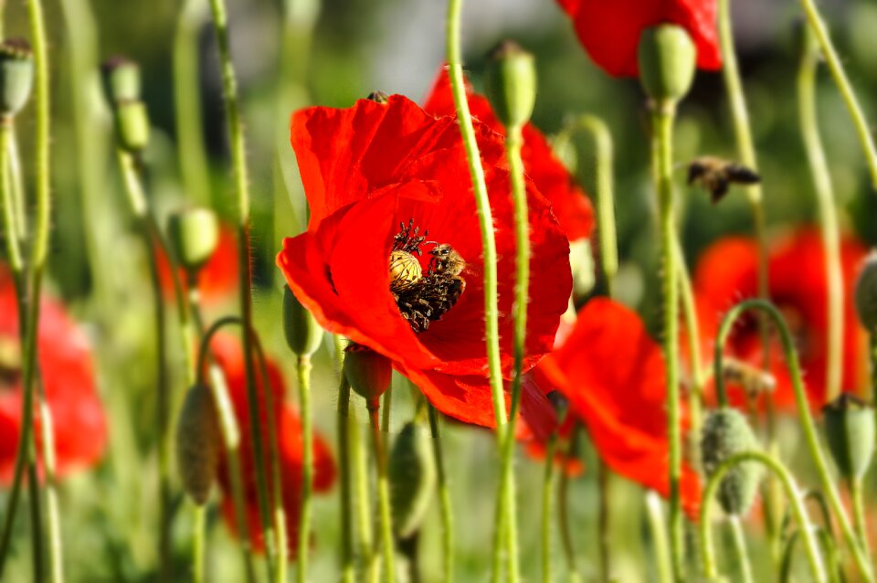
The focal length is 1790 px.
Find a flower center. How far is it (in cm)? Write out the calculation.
Pixel: (420, 284)
Endpoints: (412, 218), (428, 327)
Span in the image = sqrt((428 - 412)^2 + (327 - 218)^2) = 110 px
Actual span ≈ 1.8 cm
Distance = focal length * actual span / span in the image = 1790 * 1.8 / 110 = 29.3 cm
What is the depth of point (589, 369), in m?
0.360
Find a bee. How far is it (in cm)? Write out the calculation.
Pixel: (719, 175)
Endpoints: (688, 172), (760, 179)
Span in the image = sqrt((760 - 688)^2 + (179 - 172)^2) = 72 px
Actual span ≈ 1.3 cm
Distance = focal length * actual span / span in the image = 1790 * 1.3 / 72 = 32.3 cm
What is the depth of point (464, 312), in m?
0.284
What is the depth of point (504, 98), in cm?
26.7
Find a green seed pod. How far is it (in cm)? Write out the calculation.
Pixel: (411, 479)
Endpoints: (406, 537), (415, 424)
Span in the image = sqrt((415 - 406)^2 + (537 - 424)^2) = 113 px
Actual span ≈ 2.0 cm
Distance = focal length * actual span / span in the image = 1790 * 2.0 / 113 = 31.7 cm
